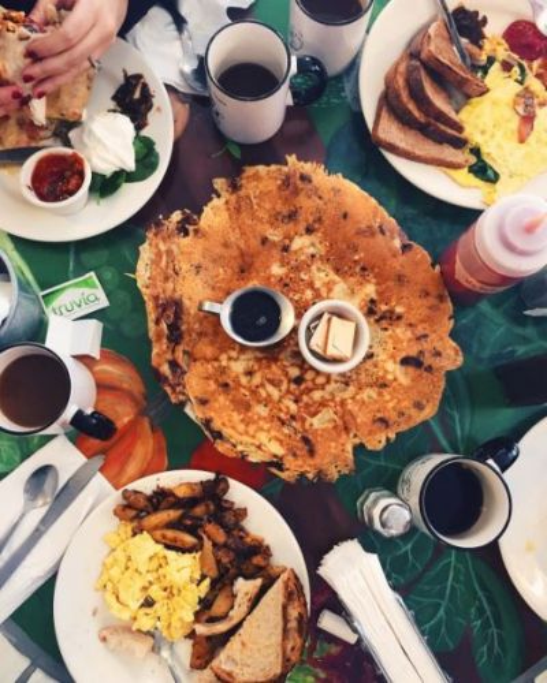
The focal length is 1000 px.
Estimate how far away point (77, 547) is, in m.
0.924
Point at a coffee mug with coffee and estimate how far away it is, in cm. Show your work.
Pixel: (257, 81)
Endpoints: (238, 22), (274, 134)
Span in pixels = √((274 − 238)² + (134 − 22)²) = 118 px
Actual span ≈ 11.5 cm
Distance from the camera = focal length × actual span / span in pixels = 1000 × 11.5 / 118 = 97.5 cm
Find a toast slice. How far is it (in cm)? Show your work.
Pixel: (413, 141)
Endpoints: (375, 122), (464, 167)
Span in pixels = √((464 − 375)² + (167 − 122)²) = 100 px
Actual span ≈ 10.0 cm
Distance from the camera = focal length × actual span / span in pixels = 1000 × 10.0 / 100 = 100.0 cm
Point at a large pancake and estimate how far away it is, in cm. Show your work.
Pixel: (307, 268)
Endpoints: (175, 213), (410, 426)
Span in pixels = √((410 − 175)² + (426 − 213)²) = 317 px
Actual span ≈ 31.5 cm
Distance from the camera = focal length × actual span / span in pixels = 1000 × 31.5 / 317 = 99.4 cm
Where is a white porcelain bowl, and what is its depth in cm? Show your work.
Pixel: (342, 313)
Endpoints: (328, 299), (339, 373)
Span in pixels = √((339 − 328)² + (373 − 299)²) = 75 px
Actual span ≈ 7.1 cm
Distance from the camera = focal length × actual span / span in pixels = 1000 × 7.1 / 75 = 94.7 cm
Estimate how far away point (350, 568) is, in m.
0.922
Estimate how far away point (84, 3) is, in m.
0.926
